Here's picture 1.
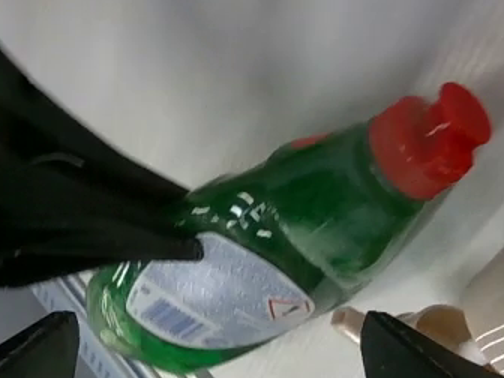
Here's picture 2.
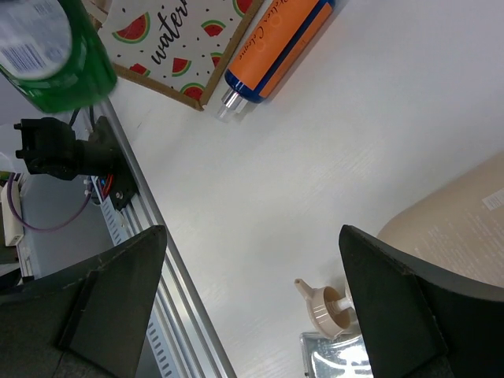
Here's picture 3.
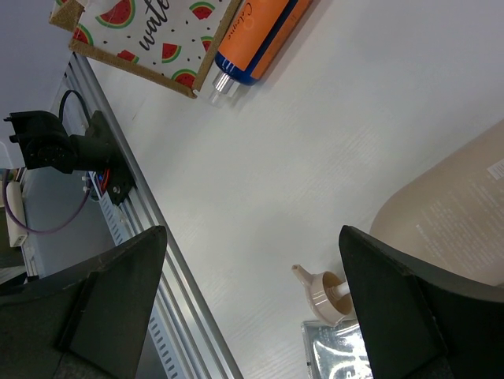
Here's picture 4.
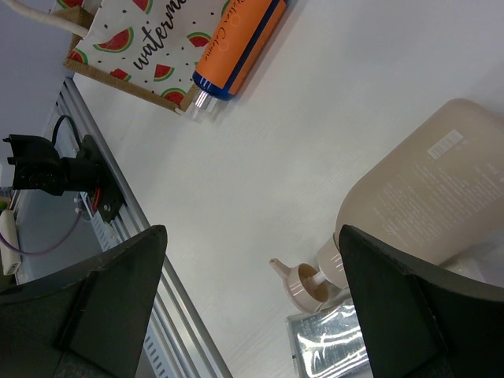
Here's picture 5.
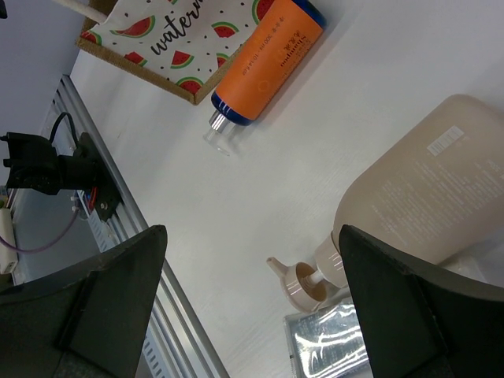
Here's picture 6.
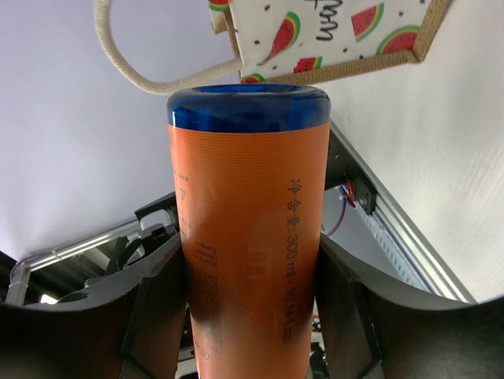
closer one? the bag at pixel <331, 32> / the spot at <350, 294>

The spot at <350, 294>

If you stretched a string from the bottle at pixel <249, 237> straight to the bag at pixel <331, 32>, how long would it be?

20.6 centimetres

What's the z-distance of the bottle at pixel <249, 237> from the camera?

9.2 centimetres

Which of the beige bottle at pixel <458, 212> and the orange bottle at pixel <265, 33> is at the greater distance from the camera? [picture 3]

The orange bottle

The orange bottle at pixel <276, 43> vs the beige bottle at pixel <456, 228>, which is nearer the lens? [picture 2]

The beige bottle

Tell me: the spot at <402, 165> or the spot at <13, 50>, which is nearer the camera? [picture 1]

The spot at <402, 165>

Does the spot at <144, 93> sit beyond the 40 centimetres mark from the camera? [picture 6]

Yes

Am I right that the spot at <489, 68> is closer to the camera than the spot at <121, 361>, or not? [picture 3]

No

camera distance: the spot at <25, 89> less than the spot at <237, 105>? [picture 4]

No

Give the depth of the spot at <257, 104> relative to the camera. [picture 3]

37.2 centimetres

